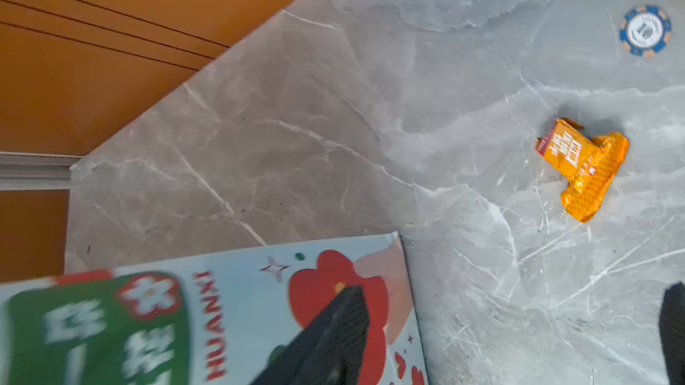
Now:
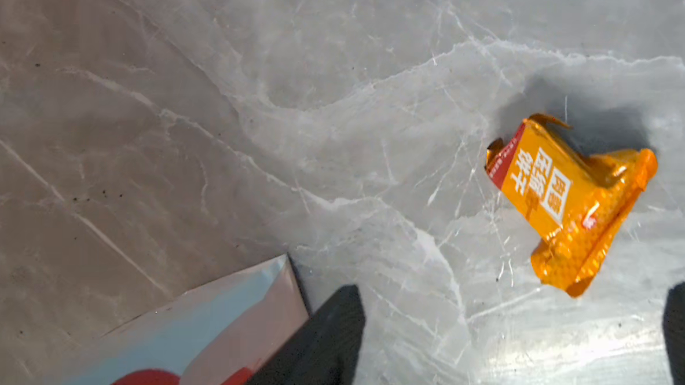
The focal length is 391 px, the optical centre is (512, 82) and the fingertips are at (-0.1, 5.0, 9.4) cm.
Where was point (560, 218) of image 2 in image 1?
[576, 164]
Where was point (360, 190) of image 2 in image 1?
[454, 181]
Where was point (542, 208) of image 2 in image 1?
[566, 160]
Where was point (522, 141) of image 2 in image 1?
[556, 129]
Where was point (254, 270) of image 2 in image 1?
[372, 237]
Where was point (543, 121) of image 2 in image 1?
[567, 120]
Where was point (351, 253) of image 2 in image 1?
[443, 225]
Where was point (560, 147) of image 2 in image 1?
[576, 131]
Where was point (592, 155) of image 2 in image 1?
[593, 136]
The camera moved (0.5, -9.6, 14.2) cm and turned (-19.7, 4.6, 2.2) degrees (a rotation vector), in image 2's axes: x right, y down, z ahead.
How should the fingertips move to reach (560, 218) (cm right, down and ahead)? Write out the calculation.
Same point in image 1: (576, 164)
Lens distortion: small
Without the rotation = (576, 164) rotated by (19.7, -4.6, -2.2) degrees = (544, 26)
Disparity in y = 26 - 218 = -192 px
Pixels from centre = 26 - 82 = -56 px
Depth = (focal length × move down - pixels from centre × move ahead) / disparity = (391 × (-9.6) - (-56) × 14.2) / (-192) = (-3753.6 - (-795.2)) / (-192) = -2958.4 / (-192) = 15.4 cm
Right of the camera ≈ 1.9 cm
Down from the camera ≈ 5.0 cm
Offset = (right, down, depth) - fingertips = (1.9, 5.0, 15.4) - (-0.1, 5.0, 9.4) = (2.0, 0.0, 6.0) cm
If I closed now, would that point be between the fingertips? no
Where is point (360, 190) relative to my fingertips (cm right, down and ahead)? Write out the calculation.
Same point in image 1: (454, 181)
Lens distortion: small
Without the rotation = (454, 181) rotated by (19.7, -4.6, -2.2) degrees = (424, 48)
Disparity in y = 48 - 190 = -142 px
Pixels from centre = 48 - 82 = -34 px
Depth = (focal length × move down - pixels from centre × move ahead) / disparity = (391 × (-9.6) - (-34) × 14.2) / (-142) = (-3753.6 - (-482.8)) / (-142) = -3270.8 / (-142) = 23.0 cm
Right of the camera ≈ -8.9 cm
Down from the camera ≈ 6.0 cm
Offset = (right, down, depth) - fingertips = (-8.9, 6.0, 23.0) - (-0.1, 5.0, 9.4) = (-8.8, 1.0, 13.6) cm
If I closed now, would that point be between the fingertips? no
